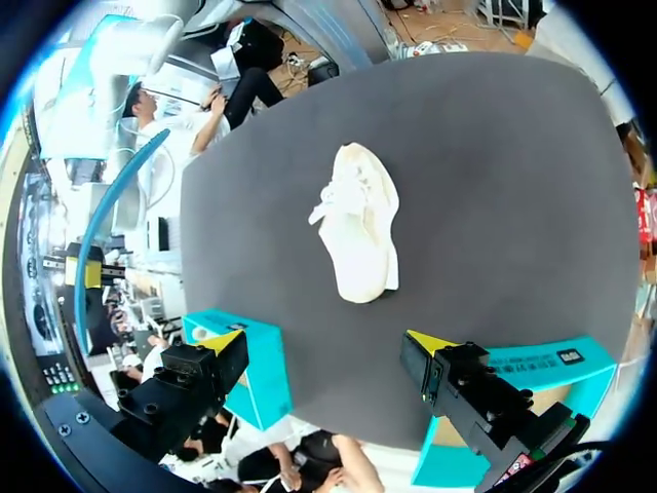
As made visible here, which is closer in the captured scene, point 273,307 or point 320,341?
point 320,341

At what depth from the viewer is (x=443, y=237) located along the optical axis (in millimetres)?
343

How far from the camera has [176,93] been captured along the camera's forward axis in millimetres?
1464

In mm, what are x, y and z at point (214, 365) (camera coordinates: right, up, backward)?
(-44, -44, -68)

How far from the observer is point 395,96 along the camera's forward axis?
1.189 feet

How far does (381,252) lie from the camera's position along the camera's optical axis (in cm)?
32.0

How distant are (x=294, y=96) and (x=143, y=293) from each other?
3620mm

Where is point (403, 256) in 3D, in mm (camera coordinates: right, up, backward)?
(143, -9, -382)

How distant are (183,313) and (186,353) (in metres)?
2.729

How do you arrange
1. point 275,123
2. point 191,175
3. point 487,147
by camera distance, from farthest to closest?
1. point 191,175
2. point 275,123
3. point 487,147

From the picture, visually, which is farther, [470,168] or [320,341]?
[320,341]

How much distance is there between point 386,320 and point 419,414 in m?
0.254

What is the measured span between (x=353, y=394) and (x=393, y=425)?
0.138 m

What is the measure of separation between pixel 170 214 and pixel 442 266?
12.290 feet

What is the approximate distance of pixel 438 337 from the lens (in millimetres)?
347

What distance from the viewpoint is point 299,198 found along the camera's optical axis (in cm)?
49.8

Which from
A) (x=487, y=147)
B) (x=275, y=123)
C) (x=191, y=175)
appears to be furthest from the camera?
(x=191, y=175)

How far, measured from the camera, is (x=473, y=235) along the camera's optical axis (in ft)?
1.028

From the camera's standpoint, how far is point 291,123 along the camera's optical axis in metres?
0.503

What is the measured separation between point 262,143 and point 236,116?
76.8cm

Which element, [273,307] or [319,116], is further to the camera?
[273,307]

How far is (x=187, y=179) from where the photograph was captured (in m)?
0.831

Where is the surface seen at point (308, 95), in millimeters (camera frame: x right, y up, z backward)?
(-48, 420, -472)
